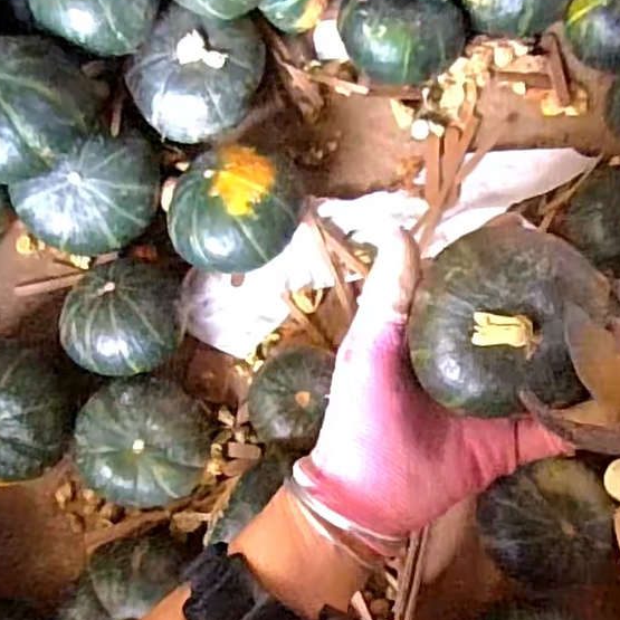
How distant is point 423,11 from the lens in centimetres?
47.9

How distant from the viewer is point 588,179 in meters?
0.491

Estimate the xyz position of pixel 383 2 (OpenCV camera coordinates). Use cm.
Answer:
(4.8, -19.6, 47.5)

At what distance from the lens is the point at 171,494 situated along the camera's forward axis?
46.9 centimetres

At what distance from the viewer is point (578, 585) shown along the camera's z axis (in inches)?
16.55

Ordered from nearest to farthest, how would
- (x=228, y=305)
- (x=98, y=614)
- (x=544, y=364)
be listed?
(x=544, y=364), (x=98, y=614), (x=228, y=305)

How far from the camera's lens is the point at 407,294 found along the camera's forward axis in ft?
1.010

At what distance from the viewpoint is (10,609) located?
0.474 metres

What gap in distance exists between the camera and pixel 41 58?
1.435 feet

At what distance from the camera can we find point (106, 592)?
450 millimetres

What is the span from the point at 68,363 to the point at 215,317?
0.335 feet

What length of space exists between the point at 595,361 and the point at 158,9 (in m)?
0.349

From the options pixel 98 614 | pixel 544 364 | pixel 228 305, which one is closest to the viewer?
pixel 544 364

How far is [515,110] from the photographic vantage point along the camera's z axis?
20.82 inches

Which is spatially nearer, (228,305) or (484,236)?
(484,236)

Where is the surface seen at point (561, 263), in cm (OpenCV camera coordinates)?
(10.2, -1.9, 29.0)

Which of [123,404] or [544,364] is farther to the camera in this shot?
[123,404]

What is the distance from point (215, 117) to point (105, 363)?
17.5 centimetres

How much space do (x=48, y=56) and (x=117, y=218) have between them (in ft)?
0.336

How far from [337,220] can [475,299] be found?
9.57 inches

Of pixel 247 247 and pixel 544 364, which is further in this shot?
pixel 247 247

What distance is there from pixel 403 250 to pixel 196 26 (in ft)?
0.843

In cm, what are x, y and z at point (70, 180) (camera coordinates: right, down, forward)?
(-15.1, -8.1, 47.3)
